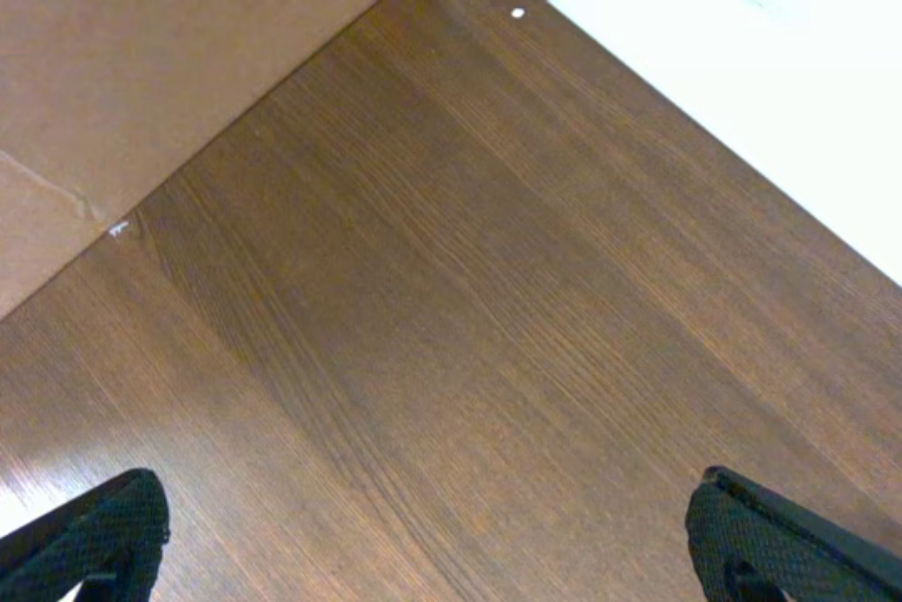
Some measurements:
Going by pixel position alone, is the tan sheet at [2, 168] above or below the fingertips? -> In the picture, the tan sheet at [2, 168] is above the fingertips.
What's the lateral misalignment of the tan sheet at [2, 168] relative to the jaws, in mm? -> It's 312 mm left.
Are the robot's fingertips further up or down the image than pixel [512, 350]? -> The robot's fingertips are further down in the image.
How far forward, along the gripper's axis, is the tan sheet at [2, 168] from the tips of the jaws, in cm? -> About 31.5 cm along the axis.
